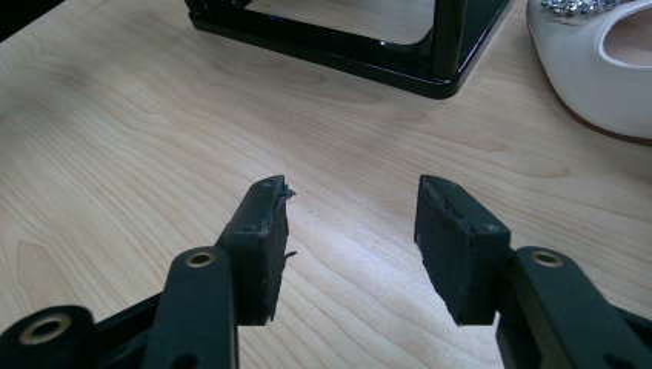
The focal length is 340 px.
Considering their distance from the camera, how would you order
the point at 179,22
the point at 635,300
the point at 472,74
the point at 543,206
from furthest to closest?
the point at 179,22 → the point at 472,74 → the point at 543,206 → the point at 635,300

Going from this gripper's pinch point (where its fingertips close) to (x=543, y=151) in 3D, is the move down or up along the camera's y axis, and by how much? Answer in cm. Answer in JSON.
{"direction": "up", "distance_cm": 2.5}

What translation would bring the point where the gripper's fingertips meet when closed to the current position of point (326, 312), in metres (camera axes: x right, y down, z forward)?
(-0.008, 0.057, 0.051)

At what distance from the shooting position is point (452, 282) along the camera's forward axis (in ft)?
0.258

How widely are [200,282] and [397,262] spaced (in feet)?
0.410

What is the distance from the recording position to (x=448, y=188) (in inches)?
3.55

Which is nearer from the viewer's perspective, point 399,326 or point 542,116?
point 399,326

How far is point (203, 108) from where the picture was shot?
26.4 centimetres

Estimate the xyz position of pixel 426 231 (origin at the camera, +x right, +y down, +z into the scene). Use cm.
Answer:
(2.8, 1.3, 9.3)

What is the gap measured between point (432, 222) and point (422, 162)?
11.5 centimetres

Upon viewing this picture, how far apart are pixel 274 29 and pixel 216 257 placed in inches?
10.20

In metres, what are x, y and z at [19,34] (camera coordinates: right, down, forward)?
(-0.376, -0.184, 0.410)

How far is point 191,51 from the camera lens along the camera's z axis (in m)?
0.311

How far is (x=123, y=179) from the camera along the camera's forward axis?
242 mm

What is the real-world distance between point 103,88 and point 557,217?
36.9 centimetres

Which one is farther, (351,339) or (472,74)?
(472,74)

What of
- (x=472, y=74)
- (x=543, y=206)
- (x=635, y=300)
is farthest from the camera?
(x=472, y=74)

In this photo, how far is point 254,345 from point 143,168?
15.6 cm

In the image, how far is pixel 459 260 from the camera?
2.96 inches

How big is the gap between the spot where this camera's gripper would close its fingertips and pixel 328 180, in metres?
0.093

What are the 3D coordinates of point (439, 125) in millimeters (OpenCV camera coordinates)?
(71, -37, 209)

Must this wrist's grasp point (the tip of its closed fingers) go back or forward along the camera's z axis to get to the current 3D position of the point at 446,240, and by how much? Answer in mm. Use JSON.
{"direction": "back", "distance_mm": 32}

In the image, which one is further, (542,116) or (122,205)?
(122,205)

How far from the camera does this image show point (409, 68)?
22.4 cm

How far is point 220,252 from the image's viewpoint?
0.071 meters

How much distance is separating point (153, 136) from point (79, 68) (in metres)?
0.162

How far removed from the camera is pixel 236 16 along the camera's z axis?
1.008 feet
